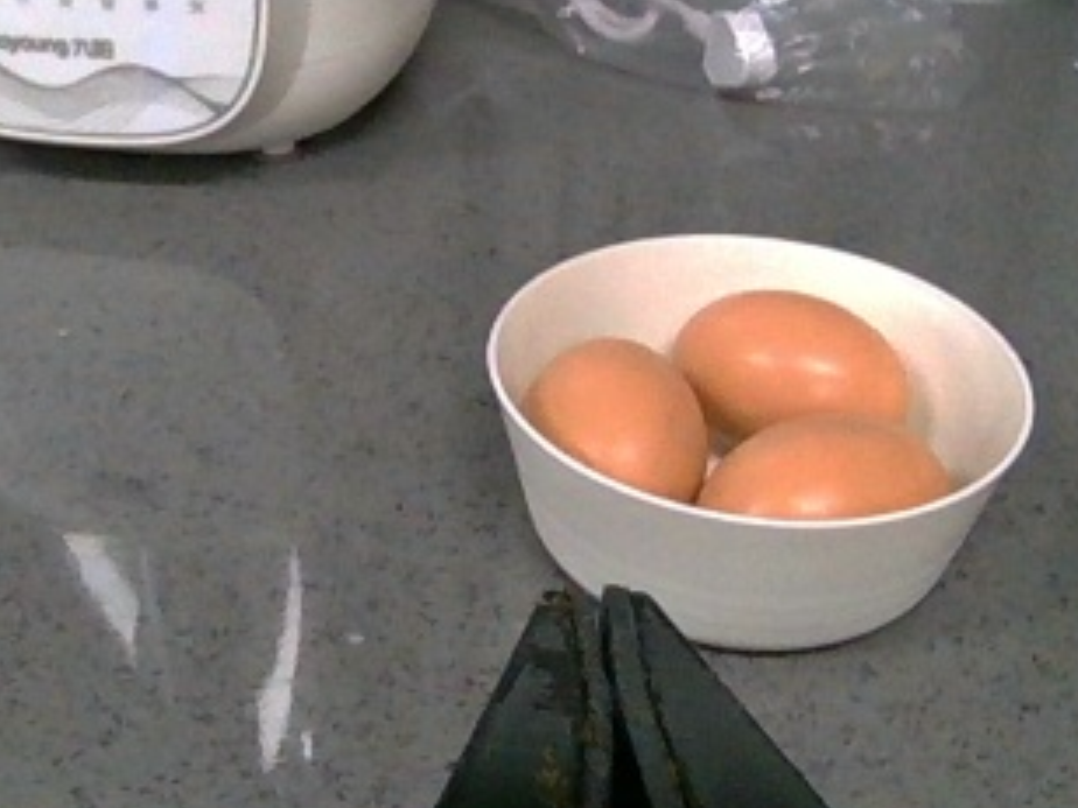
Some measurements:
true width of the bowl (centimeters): 11
